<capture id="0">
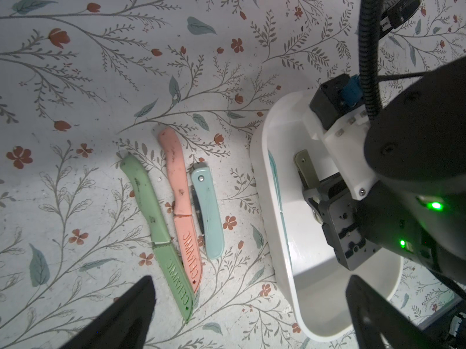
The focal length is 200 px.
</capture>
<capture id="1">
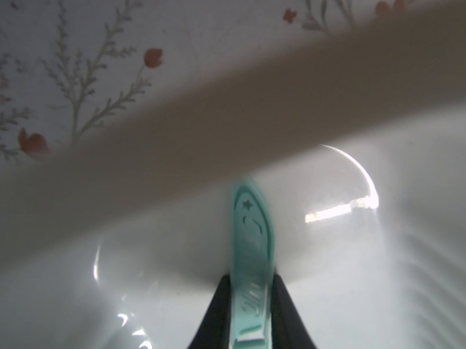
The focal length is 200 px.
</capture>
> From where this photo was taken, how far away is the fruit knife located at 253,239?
The depth is 3.3 in.
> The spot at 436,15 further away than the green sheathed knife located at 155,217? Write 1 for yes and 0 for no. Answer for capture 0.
1
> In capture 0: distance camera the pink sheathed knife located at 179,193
Around 8.3 in.
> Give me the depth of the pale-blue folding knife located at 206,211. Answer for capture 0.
Looks like 8.6 in.
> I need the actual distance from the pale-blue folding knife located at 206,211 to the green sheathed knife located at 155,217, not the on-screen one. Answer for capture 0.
It comes to 2.0 in.
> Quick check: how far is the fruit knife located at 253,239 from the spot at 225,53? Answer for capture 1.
Around 2.7 in.
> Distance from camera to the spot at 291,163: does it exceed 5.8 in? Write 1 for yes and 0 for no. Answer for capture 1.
0
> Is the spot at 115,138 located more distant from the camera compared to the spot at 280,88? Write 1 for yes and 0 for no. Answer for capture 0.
0
